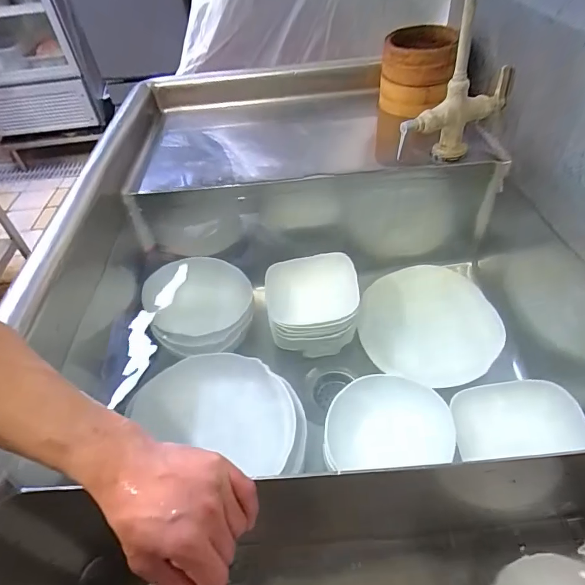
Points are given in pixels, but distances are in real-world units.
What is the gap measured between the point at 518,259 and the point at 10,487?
70.7cm

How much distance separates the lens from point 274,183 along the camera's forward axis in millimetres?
657

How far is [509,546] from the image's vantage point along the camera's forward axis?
1.503 ft

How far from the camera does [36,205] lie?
220.0 centimetres

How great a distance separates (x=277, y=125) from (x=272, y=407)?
1.982ft

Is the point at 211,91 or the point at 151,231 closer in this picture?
the point at 151,231

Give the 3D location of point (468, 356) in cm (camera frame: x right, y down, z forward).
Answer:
(28.1, 10.2, 66.0)

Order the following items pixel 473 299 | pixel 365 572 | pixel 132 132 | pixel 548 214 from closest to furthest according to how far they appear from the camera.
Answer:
pixel 365 572
pixel 548 214
pixel 473 299
pixel 132 132

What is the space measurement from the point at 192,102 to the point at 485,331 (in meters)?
0.718

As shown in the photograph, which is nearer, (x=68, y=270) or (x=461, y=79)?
(x=461, y=79)

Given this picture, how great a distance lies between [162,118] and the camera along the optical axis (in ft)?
2.843

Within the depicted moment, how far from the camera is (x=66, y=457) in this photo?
28.8 cm

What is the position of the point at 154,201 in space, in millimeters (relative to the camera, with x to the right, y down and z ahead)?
(-220, -146, 661)

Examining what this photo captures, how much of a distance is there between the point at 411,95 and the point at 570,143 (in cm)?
32.6

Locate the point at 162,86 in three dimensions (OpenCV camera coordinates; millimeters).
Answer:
(-265, -420, 841)

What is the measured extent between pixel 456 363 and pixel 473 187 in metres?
0.288

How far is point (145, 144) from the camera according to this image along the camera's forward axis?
804 millimetres

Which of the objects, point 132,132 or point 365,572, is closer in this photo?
point 365,572

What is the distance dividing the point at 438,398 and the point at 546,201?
0.305 meters

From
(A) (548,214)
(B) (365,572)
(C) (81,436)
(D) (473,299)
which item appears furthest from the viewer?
(D) (473,299)

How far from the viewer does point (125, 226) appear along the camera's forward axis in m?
0.668

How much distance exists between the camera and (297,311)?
1.997 feet

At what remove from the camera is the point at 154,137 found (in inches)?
31.94
